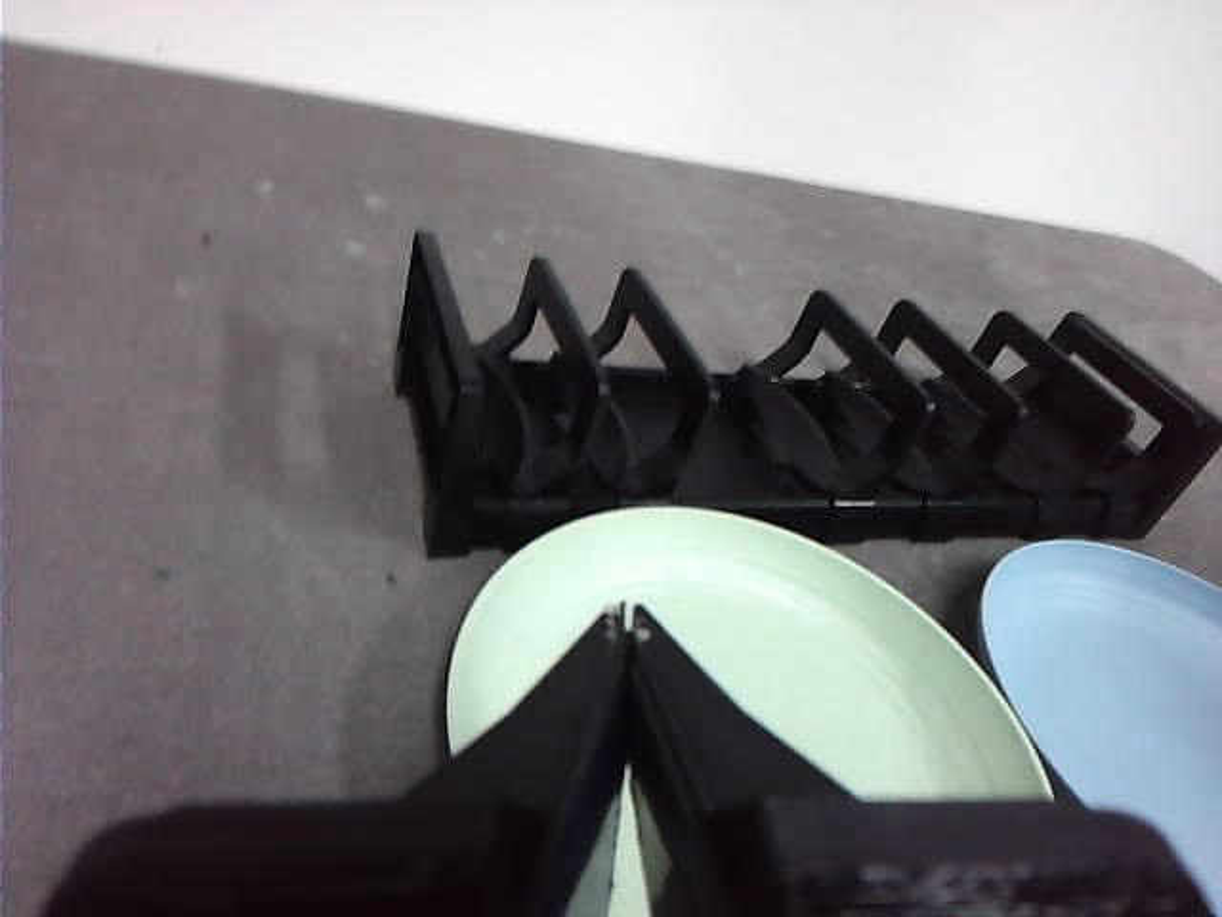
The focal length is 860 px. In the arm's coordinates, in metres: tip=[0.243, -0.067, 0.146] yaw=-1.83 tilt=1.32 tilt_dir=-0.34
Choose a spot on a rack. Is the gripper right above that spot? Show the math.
Rack: at (802, 423)
Going straight down, the gripper lands: below the picture
Offset right in the picture ≈ 0.125 m
Offset up in the picture ≈ 0.276 m
Picture right, in the arm's axes = (cos(yaw), sin(yaw)) = (cos(-1.83), sin(-1.83)) = (-0.256, -0.967)
Picture up, in the arm's axes = (-sin(yaw), cos(yaw)) = (0.967, -0.256)
Move = offset right × picture right + offset up × picture up = 0.125 × (-0.256, -0.967) + 0.276 × (0.967, -0.256) = (0.235, -0.192) m
Goal = tip + move = (0.243, -0.067) + (0.235, -0.192) = (0.478, -0.259) m
Length of the move = √(0.235² + (-0.192)²) = 0.303 m
Lined up (within 0.02 m)? 0.303 ≥ 0.02, so no
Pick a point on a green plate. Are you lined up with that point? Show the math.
Green plate: at (762, 671)
Going straight down, the gripper lands: below the picture
Offset right in the picture ≈ 0.094 m
Offset up in the picture ≈ 0.132 m
Picture right, in the arm's axes = (cos(yaw), sin(yaw)) = (cos(-1.83), sin(-1.83)) = (-0.256, -0.967)
Picture up, in the arm's axes = (-sin(yaw), cos(yaw)) = (0.967, -0.256)
Move = offset right × picture right + offset up × picture up = 0.094 × (-0.256, -0.967) + 0.132 × (0.967, -0.256) = (0.104, -0.125) m
Goal = tip + move = (0.243, -0.067) + (0.104, -0.125) = (0.347, -0.192) m
Length of the move = √(0.104² + (-0.125)²) = 0.163 m
Lined up (within 0.02 m)? 0.163 ≥ 0.02, so no
